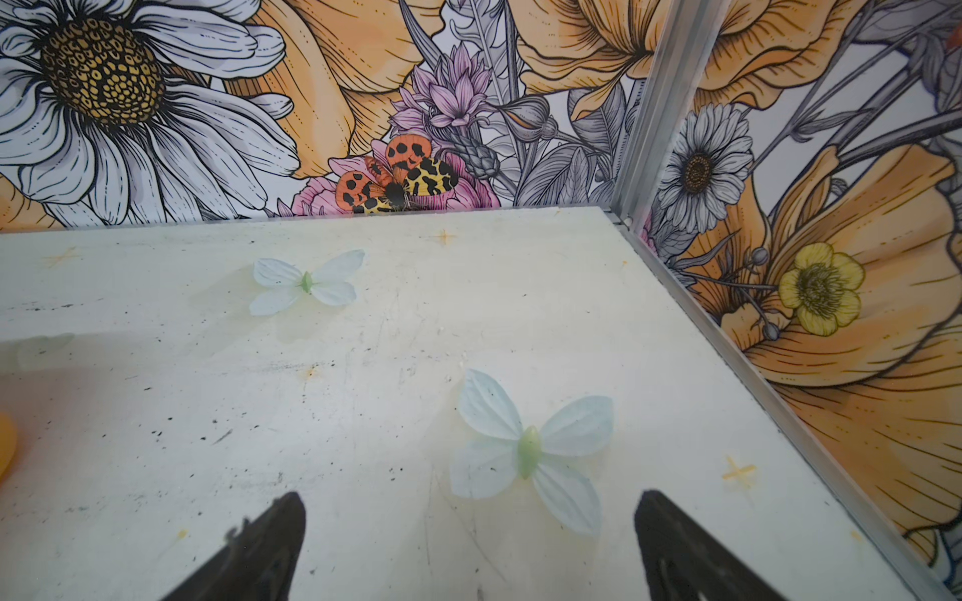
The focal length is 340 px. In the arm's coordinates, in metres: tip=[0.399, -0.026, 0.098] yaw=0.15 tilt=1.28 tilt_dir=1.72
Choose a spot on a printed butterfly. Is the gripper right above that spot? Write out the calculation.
Printed butterfly: pixel (416, 178)
Spot straight below the gripper: (468, 577)
Gap right in the image ~ -0.067 m
Gap up in the image ~ 0.387 m
Image right, in the arm's axes = (cos(yaw), sin(yaw)) = (cos(0.15), sin(0.15)) = (0.989, 0.149)
Image up, in the arm's axes = (-sin(yaw), cos(yaw)) = (-0.149, 0.989)
Move = gap right * image right + gap up * image up = -0.067 * (0.989, 0.149) + 0.387 * (-0.149, 0.989) = (-0.124, 0.373) m
New position = tip + move = (0.399, -0.026) + (-0.124, 0.373) = (0.275, 0.347) m
Distance to move = sqrt((-0.124)**2 + 0.373**2) = 0.393 m
Lined up (within 0.02 m)? 0.393 >= 0.02, so no
